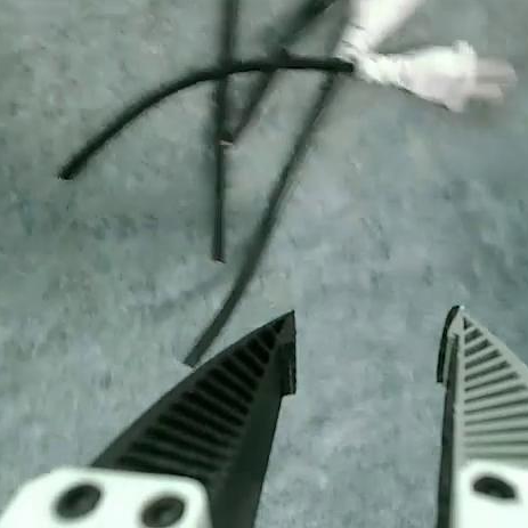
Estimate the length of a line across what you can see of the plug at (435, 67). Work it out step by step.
True span ≈ 2.1 cm
Edges: (425, 99), (443, 47)
Apparent span = sqrt((443 - 425)^2 + (99 - 47)^2) = 55 px
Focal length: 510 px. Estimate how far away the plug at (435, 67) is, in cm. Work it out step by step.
Distance = focal length * true span / apparent span = 510 * 2.1 / 55 = 19.5 cm
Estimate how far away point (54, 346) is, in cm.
20.3
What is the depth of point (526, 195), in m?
0.20
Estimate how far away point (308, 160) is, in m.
0.20
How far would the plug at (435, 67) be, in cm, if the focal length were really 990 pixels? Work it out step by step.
Distance = focal length * true span / apparent span = 990 * 2.1 / 55 = 37.8 cm
